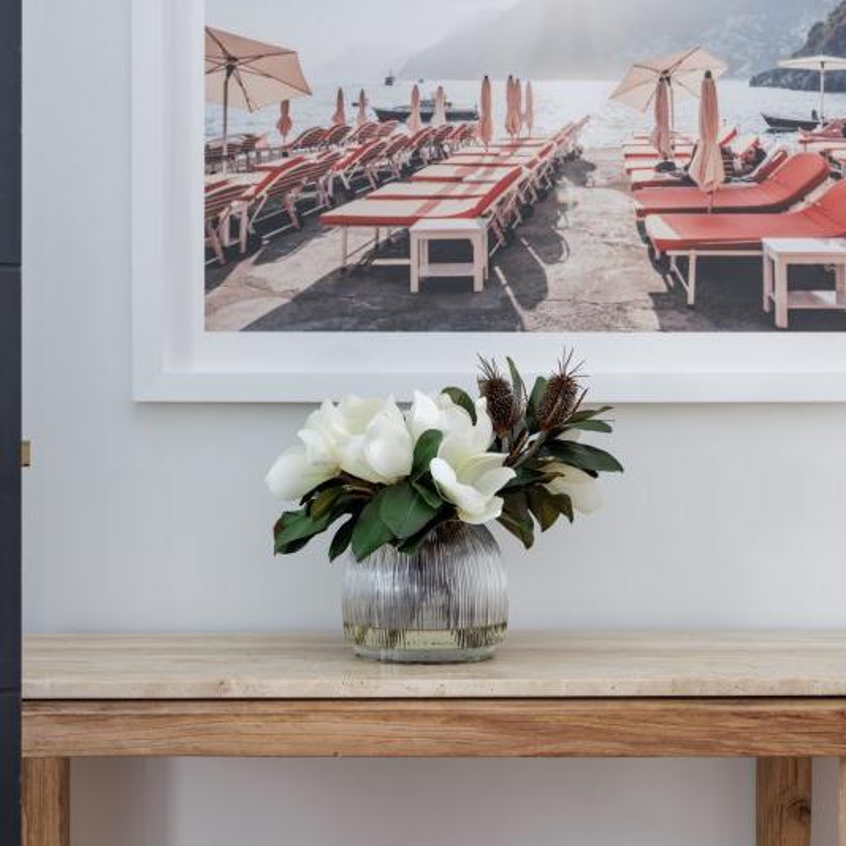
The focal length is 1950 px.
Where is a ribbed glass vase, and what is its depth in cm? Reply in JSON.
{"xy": [428, 599], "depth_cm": 234.7}
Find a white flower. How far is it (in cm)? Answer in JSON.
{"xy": [346, 447], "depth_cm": 232.5}
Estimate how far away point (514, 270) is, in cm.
271.7
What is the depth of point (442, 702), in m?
2.25
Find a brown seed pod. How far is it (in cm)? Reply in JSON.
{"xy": [560, 396], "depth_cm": 238.8}
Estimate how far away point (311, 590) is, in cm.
270.0
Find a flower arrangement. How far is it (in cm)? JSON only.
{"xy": [441, 464], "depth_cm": 226.9}
